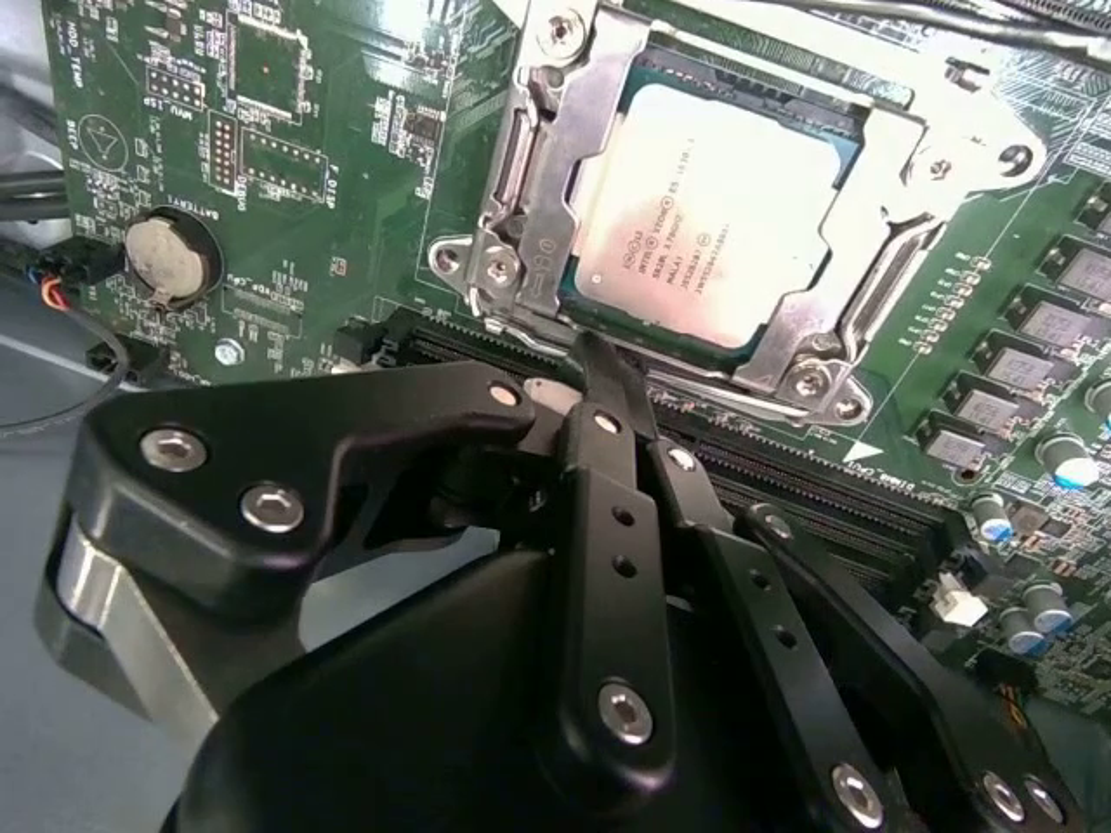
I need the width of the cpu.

1.8 inches

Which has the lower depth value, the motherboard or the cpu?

The cpu

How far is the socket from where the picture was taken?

5.3 inches

